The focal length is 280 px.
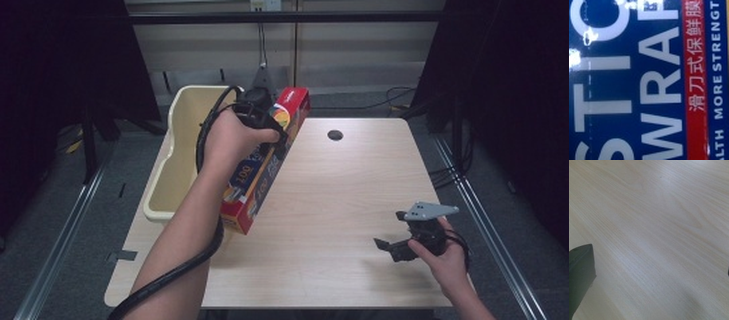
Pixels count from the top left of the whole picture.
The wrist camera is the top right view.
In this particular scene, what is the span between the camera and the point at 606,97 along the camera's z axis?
69 mm

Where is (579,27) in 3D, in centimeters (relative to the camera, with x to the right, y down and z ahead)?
(-1.7, -1.3, 6.7)

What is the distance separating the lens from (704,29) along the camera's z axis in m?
0.072

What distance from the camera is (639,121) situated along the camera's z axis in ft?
0.232

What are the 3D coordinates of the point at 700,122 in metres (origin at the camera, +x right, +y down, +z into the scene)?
(0.013, 0.011, 0.074)

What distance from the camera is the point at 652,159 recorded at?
0.072 m

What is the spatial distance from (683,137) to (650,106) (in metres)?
0.012

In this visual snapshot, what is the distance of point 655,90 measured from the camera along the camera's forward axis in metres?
0.071

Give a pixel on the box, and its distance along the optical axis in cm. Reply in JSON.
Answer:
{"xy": [635, 65], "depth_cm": 6.9}

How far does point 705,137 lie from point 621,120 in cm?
2.2

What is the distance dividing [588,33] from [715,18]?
0.032 m

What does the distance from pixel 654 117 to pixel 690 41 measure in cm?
2.1

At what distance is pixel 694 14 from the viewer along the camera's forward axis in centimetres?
7.1

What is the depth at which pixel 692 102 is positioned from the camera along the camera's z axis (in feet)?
0.240

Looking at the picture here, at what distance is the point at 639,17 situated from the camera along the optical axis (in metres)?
0.068
